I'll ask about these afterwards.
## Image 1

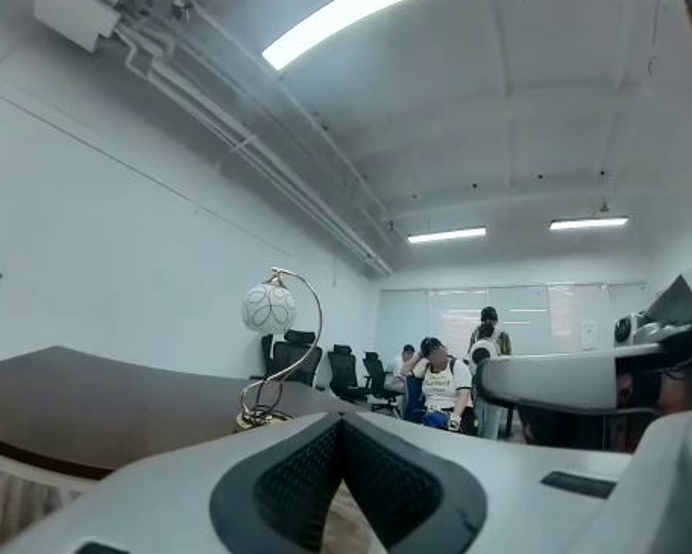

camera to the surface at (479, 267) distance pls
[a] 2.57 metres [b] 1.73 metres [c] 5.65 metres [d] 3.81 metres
[d] 3.81 metres
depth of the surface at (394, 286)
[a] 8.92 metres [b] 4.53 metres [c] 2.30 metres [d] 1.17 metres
[b] 4.53 metres
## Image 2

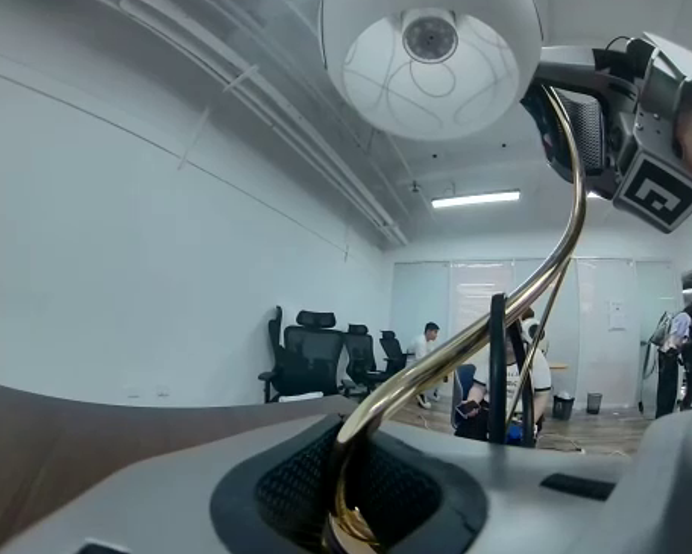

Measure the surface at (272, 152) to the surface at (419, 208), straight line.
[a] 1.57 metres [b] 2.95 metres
[b] 2.95 metres
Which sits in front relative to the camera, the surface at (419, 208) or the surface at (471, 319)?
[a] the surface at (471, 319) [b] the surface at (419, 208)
[a] the surface at (471, 319)
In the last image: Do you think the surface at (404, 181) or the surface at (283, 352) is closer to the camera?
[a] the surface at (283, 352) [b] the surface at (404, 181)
[a] the surface at (283, 352)
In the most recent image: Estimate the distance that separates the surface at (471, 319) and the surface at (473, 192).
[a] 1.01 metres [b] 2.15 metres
[b] 2.15 metres
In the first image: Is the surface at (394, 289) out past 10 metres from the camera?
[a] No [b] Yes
[a] No
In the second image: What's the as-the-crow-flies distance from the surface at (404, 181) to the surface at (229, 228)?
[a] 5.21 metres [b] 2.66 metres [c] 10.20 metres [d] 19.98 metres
[b] 2.66 metres
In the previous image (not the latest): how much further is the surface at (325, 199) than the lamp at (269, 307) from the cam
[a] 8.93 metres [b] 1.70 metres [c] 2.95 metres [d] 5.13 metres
[c] 2.95 metres
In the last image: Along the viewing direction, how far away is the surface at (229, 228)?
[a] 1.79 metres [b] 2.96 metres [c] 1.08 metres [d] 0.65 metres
[a] 1.79 metres
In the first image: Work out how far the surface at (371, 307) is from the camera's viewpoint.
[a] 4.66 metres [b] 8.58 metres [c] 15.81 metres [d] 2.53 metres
[a] 4.66 metres
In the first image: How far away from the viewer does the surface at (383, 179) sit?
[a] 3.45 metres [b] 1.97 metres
[a] 3.45 metres
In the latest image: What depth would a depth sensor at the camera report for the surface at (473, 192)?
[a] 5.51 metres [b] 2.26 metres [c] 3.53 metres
[c] 3.53 metres
